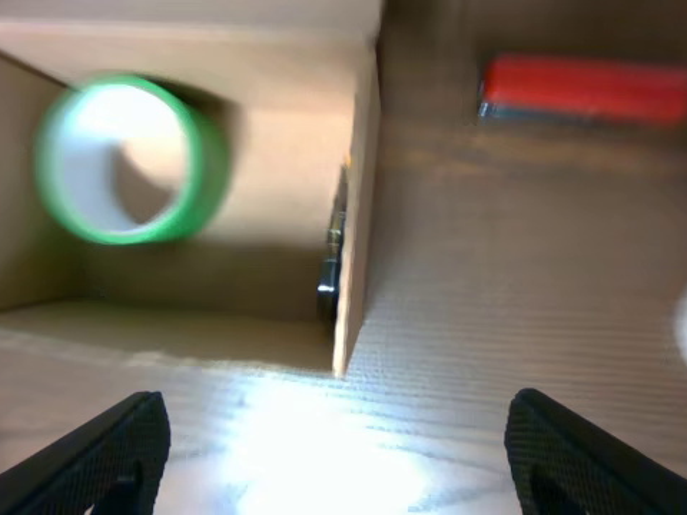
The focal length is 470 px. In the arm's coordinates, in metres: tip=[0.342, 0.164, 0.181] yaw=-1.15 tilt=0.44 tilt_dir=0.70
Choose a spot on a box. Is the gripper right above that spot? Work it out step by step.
Box: pixel (203, 299)
Going straight down, the gripper lands at: (376, 310)
Gap right in the picture ≈ -0.111 m
Gap up in the picture ≈ 0.004 m
Picture right, in the arm's axes = (cos(yaw), sin(yaw)) = (cos(-1.15), sin(-1.15)) = (0.408, -0.913)
Picture up, in the arm's axes = (-sin(yaw), cos(yaw)) = (0.913, 0.408)
Move = gap right · picture right + gap up · picture up = -0.111 · (0.408, -0.913) + 0.004 · (0.913, 0.408) = (-0.042, 0.103) m
Target = tip + move = (0.342, 0.164) + (-0.042, 0.103) = (0.300, 0.267) m
Distance to move = √((-0.042)² + 0.103²) = 0.111 m
Lined up (within 0.02 m)? 0.111 ≥ 0.02, so no
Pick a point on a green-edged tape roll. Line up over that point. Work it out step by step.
Green-edged tape roll: pixel (118, 108)
Going straight down, the gripper lands at: (376, 310)
Gap right in the picture ≈ -0.148 m
Gap up in the picture ≈ 0.118 m
Picture right, in the arm's axes = (cos(yaw), sin(yaw)) = (cos(-1.15), sin(-1.15)) = (0.408, -0.913)
Picture up, in the arm's axes = (-sin(yaw), cos(yaw)) = (0.913, 0.408)
Move = gap right · picture right + gap up · picture up = -0.148 · (0.408, -0.913) + 0.118 · (0.913, 0.408) = (0.047, 0.183) m
Target = tip + move = (0.342, 0.164) + (0.047, 0.183) = (0.389, 0.347) m
Distance to move = √(0.047² + 0.183²) = 0.189 m
Lined up already (within 0.02 m)? 0.189 ≥ 0.02, so no
